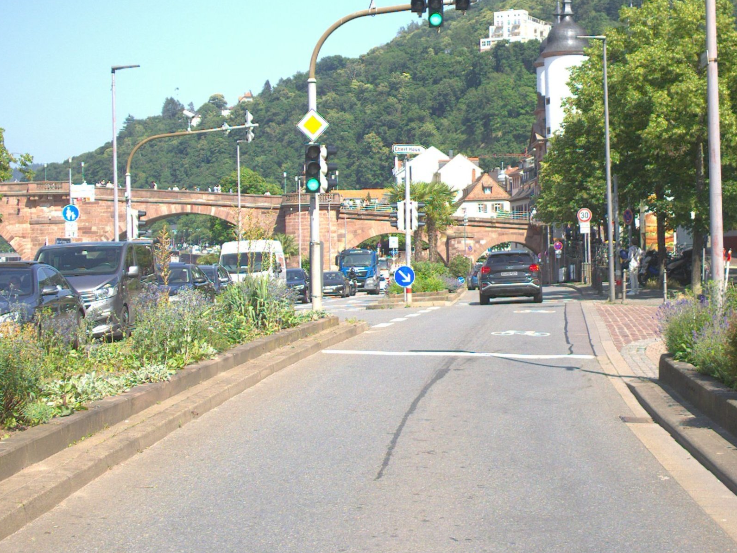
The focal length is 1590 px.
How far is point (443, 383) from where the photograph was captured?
56.5 ft

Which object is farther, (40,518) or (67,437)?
(67,437)

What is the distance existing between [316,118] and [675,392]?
43.1 ft

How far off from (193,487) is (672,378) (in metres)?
8.62

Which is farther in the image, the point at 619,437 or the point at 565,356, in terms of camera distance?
the point at 565,356

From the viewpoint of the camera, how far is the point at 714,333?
14971mm

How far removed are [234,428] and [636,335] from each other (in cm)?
1318

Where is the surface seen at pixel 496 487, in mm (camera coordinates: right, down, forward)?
(816, 1334, 10101)

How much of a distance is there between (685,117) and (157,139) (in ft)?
51.9

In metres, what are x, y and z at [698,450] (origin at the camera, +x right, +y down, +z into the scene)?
(2.49, 1.30, 11.97)

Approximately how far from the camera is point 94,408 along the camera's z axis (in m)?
11.6

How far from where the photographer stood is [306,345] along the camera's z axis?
21183mm

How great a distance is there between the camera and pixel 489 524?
870cm

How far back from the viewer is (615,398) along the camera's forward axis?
621 inches

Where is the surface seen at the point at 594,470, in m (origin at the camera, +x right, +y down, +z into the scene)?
(1.55, 1.32, 10.90)

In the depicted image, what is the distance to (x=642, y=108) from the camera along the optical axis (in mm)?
44708

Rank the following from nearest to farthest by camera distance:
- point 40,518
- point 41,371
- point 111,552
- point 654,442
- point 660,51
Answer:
point 111,552, point 40,518, point 41,371, point 654,442, point 660,51

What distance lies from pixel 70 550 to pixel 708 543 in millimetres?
3239

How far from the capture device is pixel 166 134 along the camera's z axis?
48.3 meters

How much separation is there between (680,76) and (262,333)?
84.3 feet

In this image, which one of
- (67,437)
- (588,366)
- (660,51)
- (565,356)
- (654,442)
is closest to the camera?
(67,437)

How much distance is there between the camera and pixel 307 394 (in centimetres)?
1584
